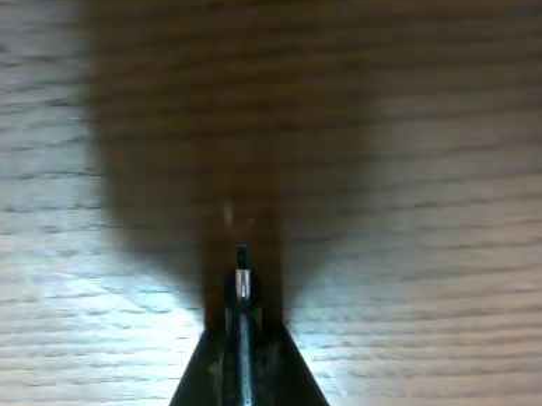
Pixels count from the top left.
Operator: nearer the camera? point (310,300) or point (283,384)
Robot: Point (283,384).
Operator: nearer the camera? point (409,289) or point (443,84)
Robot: Point (443,84).
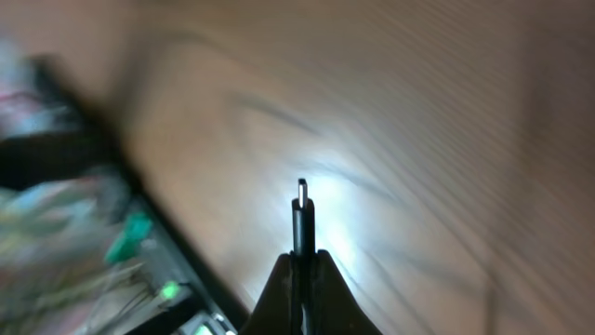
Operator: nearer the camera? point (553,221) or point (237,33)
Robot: Point (553,221).
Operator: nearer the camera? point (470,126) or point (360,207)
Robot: Point (470,126).
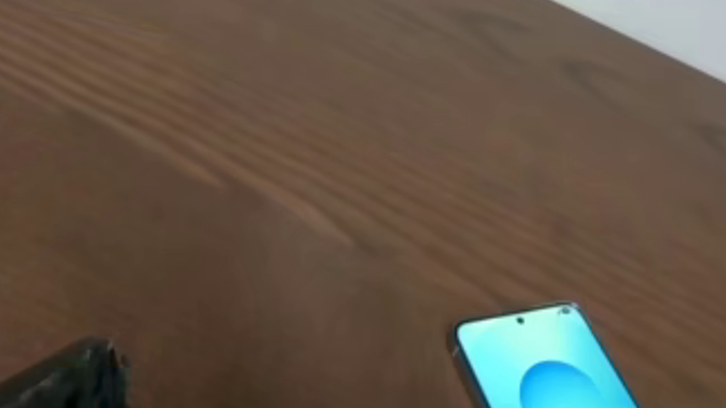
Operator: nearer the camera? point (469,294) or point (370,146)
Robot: Point (469,294).
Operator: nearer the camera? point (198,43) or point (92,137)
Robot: Point (92,137).
